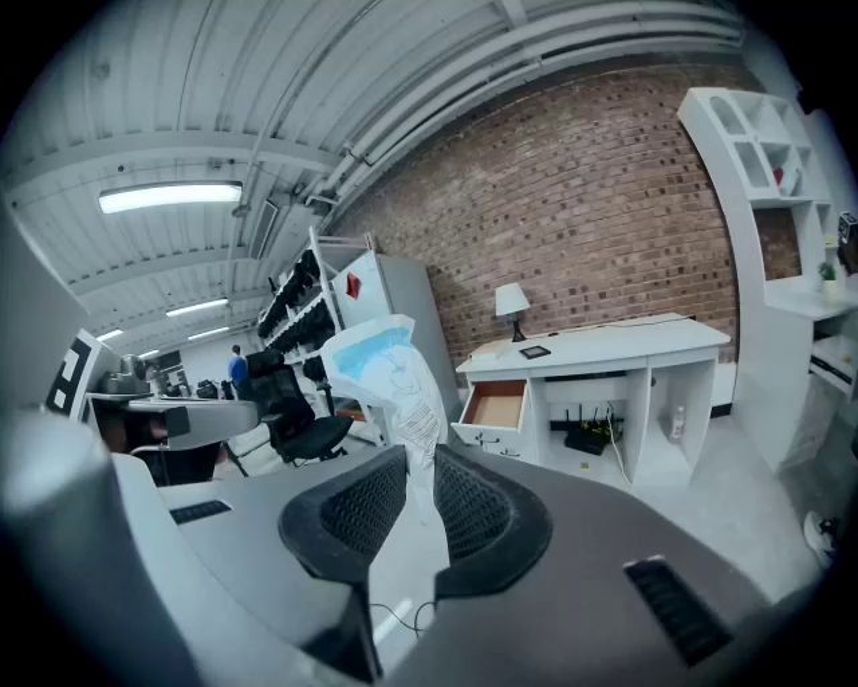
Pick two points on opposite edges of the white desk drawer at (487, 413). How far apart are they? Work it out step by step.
True size ≈ 30.0 cm
Edge pixels: (463, 411), (524, 417)
Size in the image = √((524 − 463)² + (417 − 411)²) = 61 px
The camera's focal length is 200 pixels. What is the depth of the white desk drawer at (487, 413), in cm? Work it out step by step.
Depth = focal length × true size ÷ size in the image = 200 × 30.0 ÷ 61 = 98.4 cm
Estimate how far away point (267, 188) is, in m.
1.465
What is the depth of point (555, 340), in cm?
101.2
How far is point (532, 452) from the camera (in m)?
0.917
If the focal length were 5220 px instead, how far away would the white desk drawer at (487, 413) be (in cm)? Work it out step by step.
Depth = focal length × true size ÷ size in the image = 5220 × 30.0 ÷ 61 = 2567.2 cm
